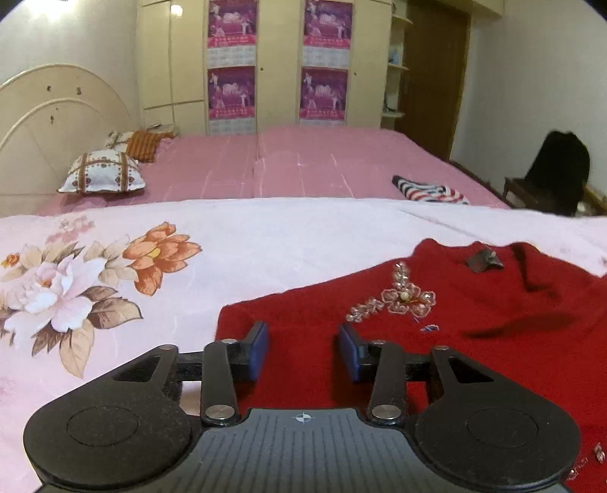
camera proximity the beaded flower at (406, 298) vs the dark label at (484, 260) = the beaded flower
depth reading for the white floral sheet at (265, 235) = 23 cm
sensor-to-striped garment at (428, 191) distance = 89 cm
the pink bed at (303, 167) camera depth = 100 cm
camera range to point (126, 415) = 5 cm
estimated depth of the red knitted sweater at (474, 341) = 14 cm
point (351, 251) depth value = 22 cm
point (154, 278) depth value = 19 cm
